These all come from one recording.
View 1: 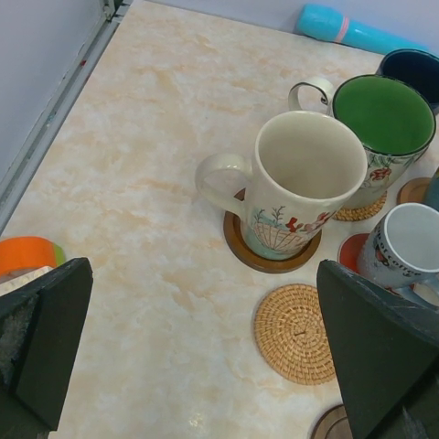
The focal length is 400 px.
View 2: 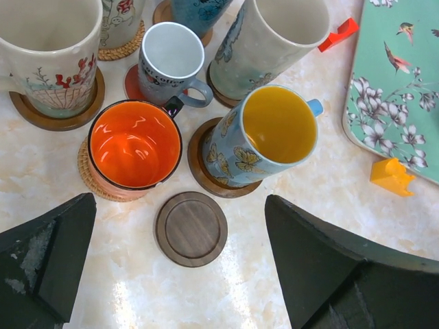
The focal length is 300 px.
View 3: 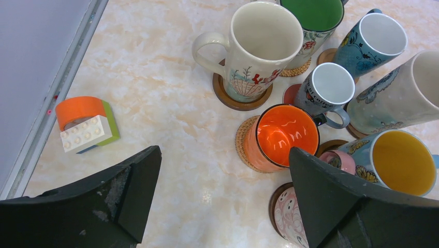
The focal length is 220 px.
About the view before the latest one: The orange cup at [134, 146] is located 0.218 m from the end effector's fingertips.
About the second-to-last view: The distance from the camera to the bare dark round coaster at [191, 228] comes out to 0.357 m.
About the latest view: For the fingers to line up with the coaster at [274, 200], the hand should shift 0.080 m right.
